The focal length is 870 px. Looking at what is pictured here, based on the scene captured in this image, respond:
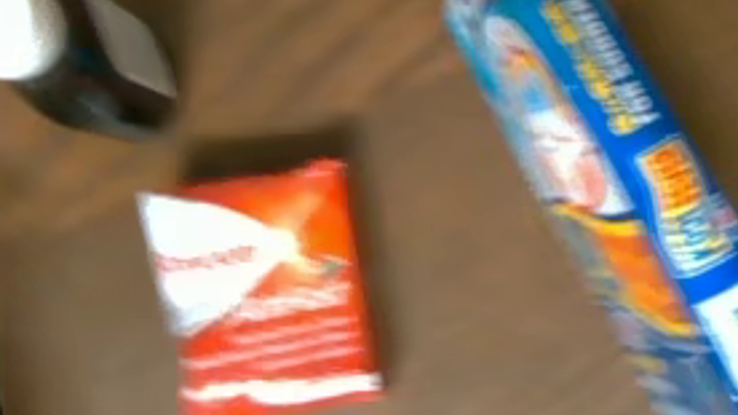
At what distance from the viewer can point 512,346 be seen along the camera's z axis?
1.078 ft

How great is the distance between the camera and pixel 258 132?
34.4 centimetres

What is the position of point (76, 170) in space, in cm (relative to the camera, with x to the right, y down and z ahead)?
(-11.6, -1.6, 35.4)

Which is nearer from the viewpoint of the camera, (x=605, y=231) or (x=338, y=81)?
(x=605, y=231)

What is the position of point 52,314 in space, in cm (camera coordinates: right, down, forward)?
(-12.2, 4.0, 35.3)

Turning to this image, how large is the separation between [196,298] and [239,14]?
11.5 centimetres

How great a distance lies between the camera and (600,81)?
0.22 meters

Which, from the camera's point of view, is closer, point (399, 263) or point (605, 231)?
point (605, 231)

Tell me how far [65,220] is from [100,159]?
0.090ft

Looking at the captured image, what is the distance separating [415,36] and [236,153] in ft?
0.28

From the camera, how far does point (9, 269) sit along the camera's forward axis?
0.36 m

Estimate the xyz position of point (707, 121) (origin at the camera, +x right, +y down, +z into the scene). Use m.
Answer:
(0.129, -0.032, 0.320)

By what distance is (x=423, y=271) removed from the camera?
333 mm

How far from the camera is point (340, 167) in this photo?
0.31 meters

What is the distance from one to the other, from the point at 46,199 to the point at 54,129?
0.091 ft

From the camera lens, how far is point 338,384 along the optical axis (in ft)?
1.00

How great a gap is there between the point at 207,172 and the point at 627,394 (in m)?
0.18

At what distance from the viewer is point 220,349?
307 mm

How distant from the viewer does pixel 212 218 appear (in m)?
0.31

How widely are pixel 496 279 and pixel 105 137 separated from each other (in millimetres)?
164
